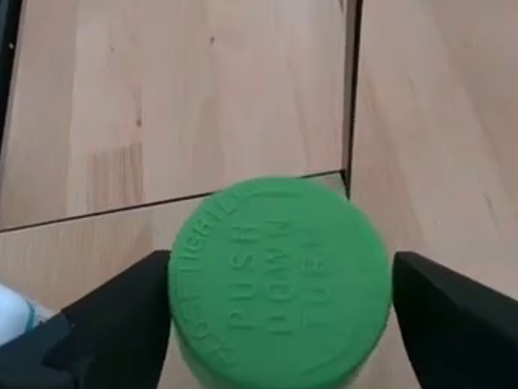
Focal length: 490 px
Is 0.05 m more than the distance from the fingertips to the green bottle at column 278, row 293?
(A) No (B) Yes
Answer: (B) Yes
